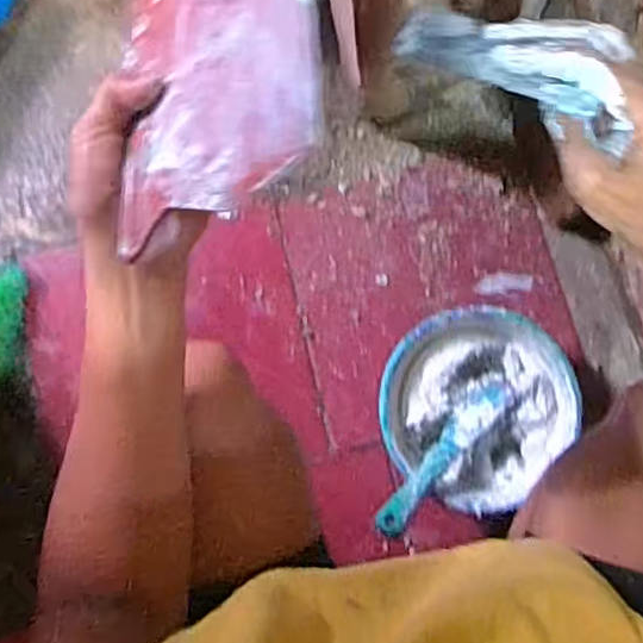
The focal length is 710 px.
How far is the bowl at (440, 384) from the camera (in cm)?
75.7
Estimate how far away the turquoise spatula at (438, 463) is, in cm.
72.2
